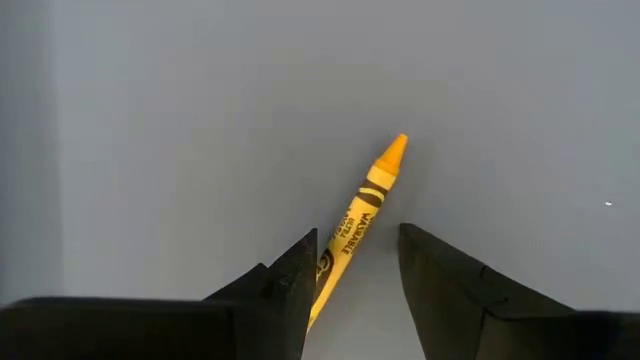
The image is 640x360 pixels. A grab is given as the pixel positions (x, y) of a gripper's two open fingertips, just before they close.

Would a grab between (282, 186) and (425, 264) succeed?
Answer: Yes

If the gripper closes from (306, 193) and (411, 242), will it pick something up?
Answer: Yes

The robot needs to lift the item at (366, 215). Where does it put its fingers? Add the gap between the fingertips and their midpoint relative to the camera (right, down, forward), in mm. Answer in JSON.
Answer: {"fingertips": [[315, 194], [401, 239]], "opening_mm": 31, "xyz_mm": [11, 11, 105]}

